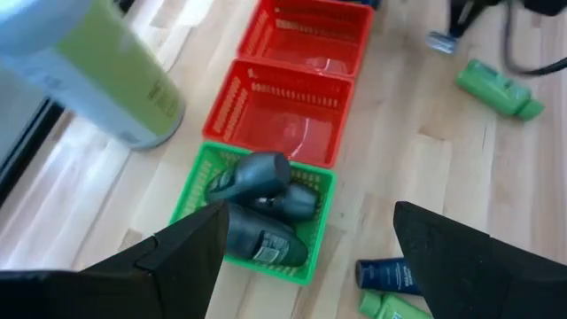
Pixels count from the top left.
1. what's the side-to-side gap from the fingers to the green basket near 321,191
right 2.7 cm
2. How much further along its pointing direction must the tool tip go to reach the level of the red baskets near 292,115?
28.3 cm
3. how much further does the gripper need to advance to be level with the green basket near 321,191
18.5 cm
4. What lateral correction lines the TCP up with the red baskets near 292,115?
left 0.2 cm
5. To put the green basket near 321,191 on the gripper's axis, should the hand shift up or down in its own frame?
down
